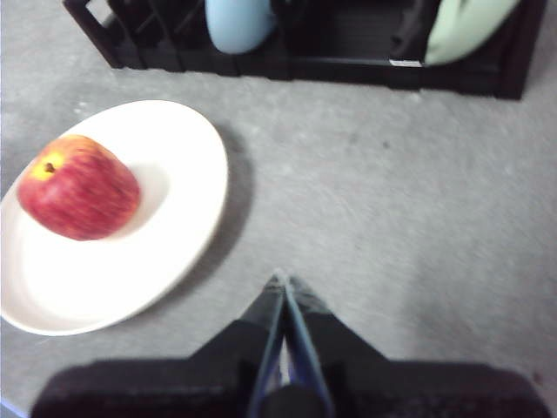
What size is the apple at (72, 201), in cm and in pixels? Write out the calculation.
Actual span ~ 6.6 cm
Edge pixels: (51, 230), (110, 151)
Span in the image = sqrt((110 - 51)**2 + (230 - 151)**2) = 99 px
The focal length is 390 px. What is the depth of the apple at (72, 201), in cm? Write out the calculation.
Distance from the camera = focal length * actual span / span in the image = 390 * 6.6 / 99 = 26.0 cm
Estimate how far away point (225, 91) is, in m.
0.365
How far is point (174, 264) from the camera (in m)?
0.275
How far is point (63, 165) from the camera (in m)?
0.260
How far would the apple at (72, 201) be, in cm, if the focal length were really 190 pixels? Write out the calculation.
Distance from the camera = focal length * actual span / span in the image = 190 * 6.6 / 99 = 12.7 cm
